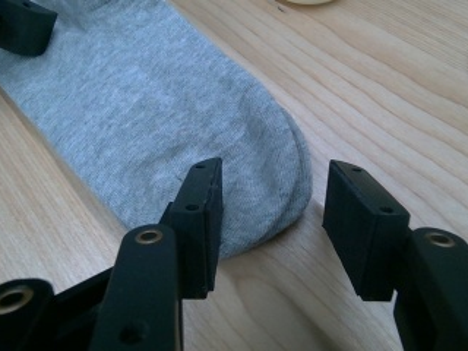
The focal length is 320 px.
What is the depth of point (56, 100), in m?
0.126
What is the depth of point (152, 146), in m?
0.107
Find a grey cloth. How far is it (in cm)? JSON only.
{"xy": [141, 104], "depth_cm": 11.7}
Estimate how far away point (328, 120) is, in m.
0.130
